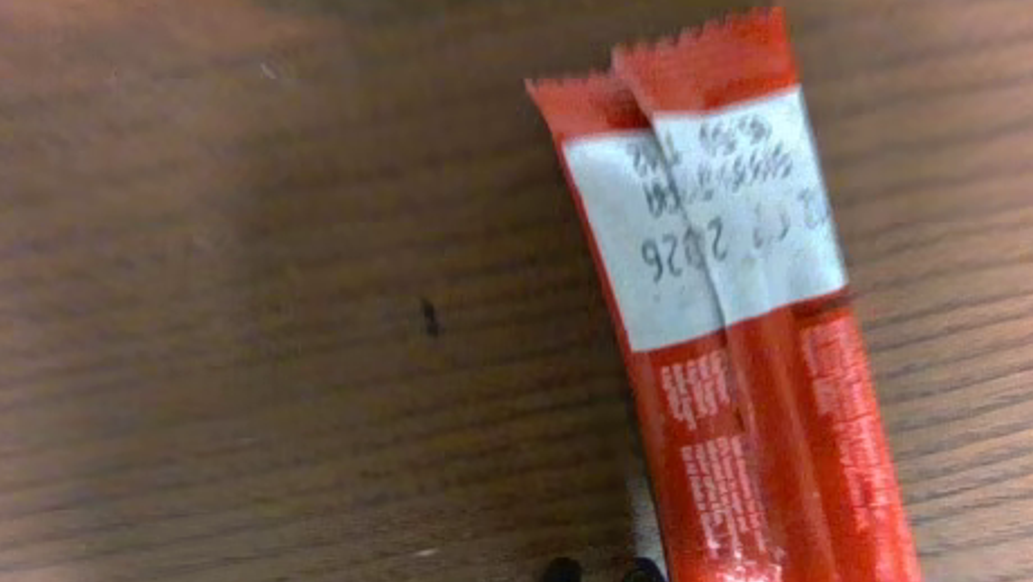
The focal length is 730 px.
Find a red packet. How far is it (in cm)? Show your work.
Location: (695, 178)
Opposite edges: (644, 429), (868, 371)
Span in the image = √((868 − 644)² + (429 − 371)²) = 231 px
Physical span ≈ 2.7 cm
Distance from the camera = focal length × physical span ÷ span in the image = 730 × 2.7 ÷ 231 = 8.5 cm
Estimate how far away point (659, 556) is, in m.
0.099
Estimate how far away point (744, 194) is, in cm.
8.1
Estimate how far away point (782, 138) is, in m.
0.083
